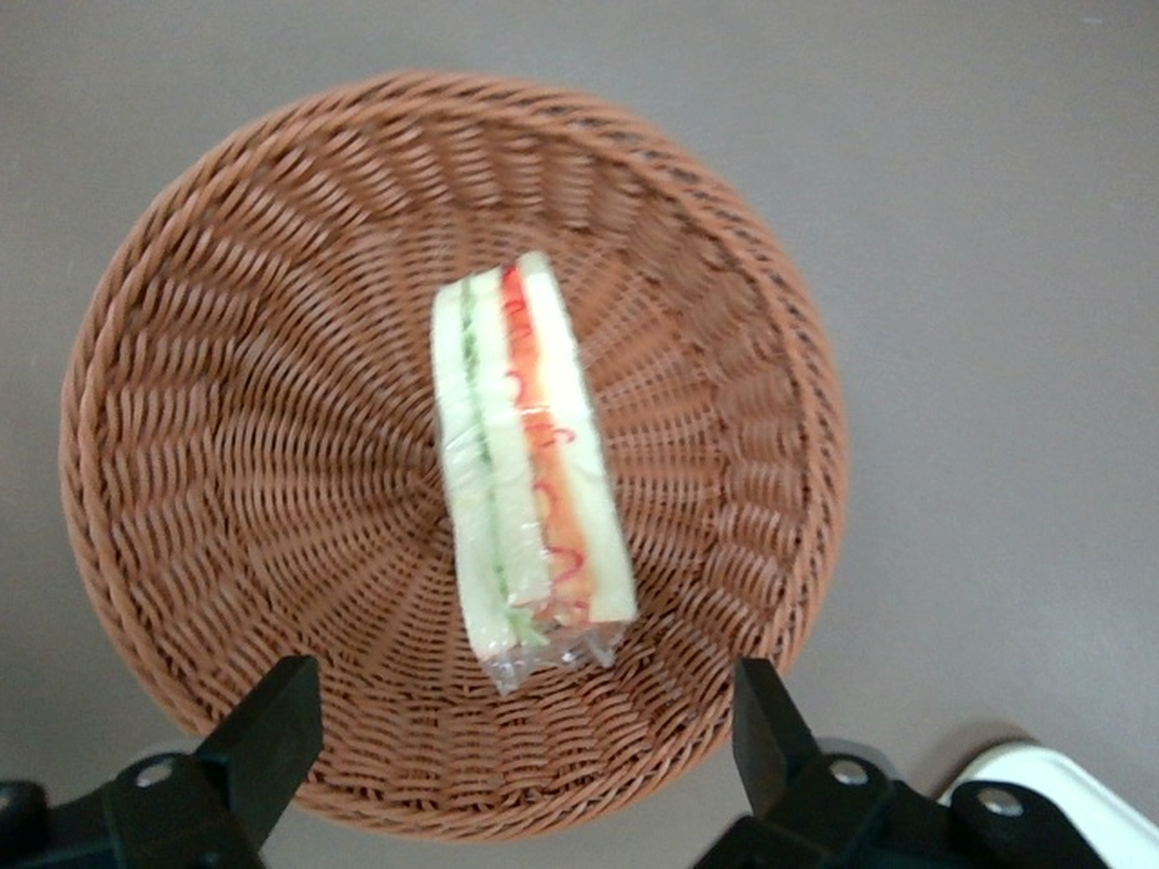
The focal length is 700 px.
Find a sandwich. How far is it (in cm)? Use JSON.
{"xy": [527, 478], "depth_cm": 21.2}
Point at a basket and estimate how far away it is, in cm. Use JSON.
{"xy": [220, 545], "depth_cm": 30.3}
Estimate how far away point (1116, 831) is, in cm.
35.2
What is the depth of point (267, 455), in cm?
30.0
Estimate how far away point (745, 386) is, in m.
0.28
